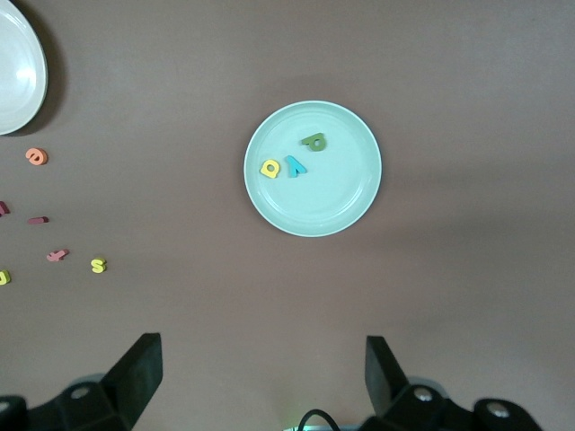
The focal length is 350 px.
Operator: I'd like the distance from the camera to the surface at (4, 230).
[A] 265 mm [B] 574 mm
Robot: B
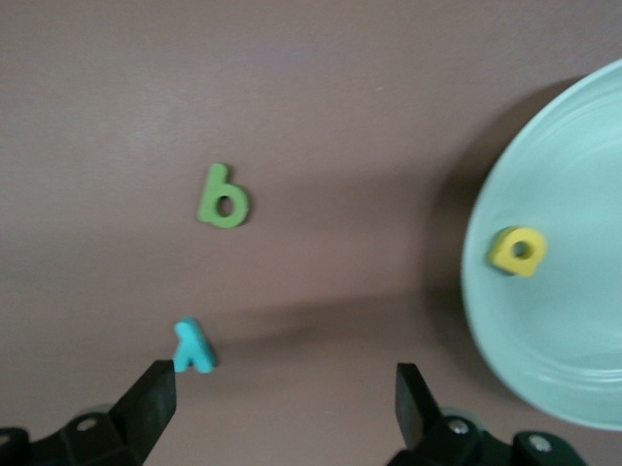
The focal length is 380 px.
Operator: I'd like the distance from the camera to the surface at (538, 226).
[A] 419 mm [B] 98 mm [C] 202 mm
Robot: C
